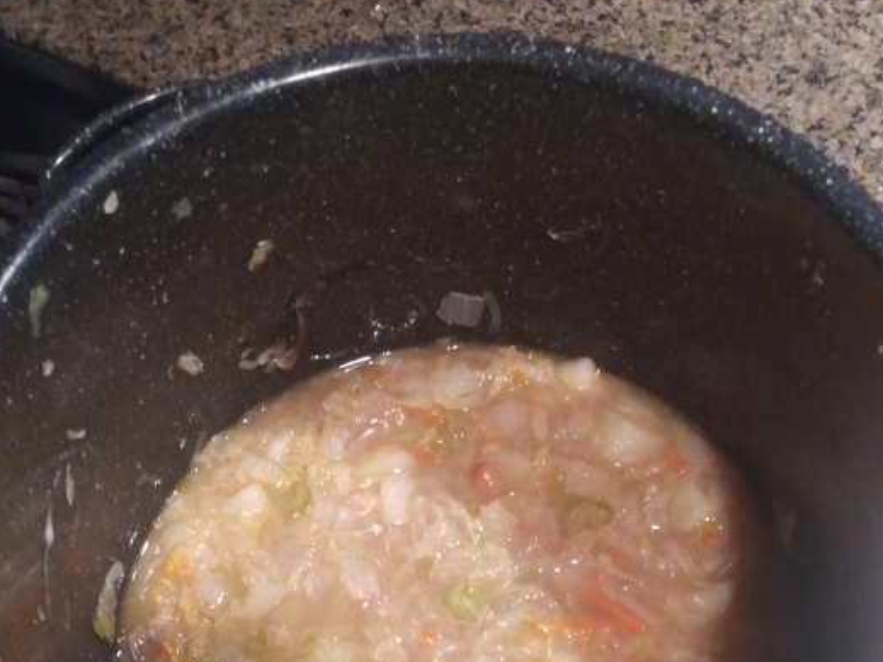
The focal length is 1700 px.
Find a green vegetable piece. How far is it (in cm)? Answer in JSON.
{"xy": [108, 604], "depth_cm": 57.6}
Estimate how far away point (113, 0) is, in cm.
65.4
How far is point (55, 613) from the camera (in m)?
0.536
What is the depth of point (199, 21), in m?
0.647
